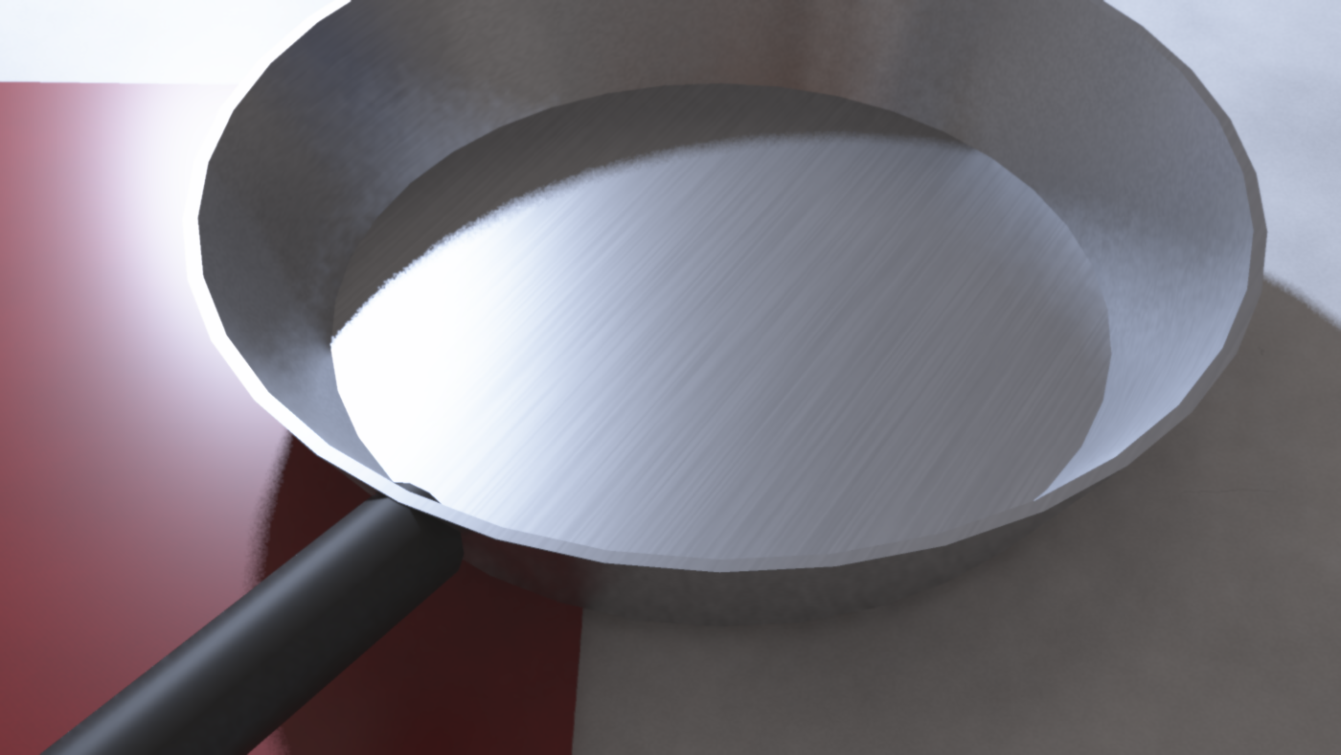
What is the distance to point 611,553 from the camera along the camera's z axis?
1.121 ft

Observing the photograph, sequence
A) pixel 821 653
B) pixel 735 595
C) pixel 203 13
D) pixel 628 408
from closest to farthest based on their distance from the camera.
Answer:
pixel 735 595 → pixel 821 653 → pixel 628 408 → pixel 203 13

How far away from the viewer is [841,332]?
1.463 feet

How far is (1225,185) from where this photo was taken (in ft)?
1.402

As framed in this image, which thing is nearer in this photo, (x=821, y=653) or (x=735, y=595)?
(x=735, y=595)

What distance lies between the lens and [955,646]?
1.266 feet

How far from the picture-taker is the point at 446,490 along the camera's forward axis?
409 mm

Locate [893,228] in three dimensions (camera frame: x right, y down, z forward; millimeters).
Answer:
(56, -38, 474)

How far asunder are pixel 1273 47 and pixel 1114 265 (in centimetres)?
13.1

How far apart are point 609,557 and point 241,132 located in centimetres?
16.3

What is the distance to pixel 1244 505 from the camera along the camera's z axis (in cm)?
41.4

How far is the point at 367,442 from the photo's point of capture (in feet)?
1.378

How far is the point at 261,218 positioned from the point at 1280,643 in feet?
0.802

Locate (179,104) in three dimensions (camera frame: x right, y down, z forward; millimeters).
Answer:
(-136, -76, 522)

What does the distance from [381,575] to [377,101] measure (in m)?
0.180

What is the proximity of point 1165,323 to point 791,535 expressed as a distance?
99mm

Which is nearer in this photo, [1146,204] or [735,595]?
[735,595]

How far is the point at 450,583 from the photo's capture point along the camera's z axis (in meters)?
0.395

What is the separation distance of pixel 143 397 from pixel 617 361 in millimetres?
110

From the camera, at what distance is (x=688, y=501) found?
40.7cm

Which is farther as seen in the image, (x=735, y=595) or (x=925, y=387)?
(x=925, y=387)

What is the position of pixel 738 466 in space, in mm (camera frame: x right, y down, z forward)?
(15, 20, 414)

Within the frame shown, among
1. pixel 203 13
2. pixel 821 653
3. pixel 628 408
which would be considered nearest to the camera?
pixel 821 653
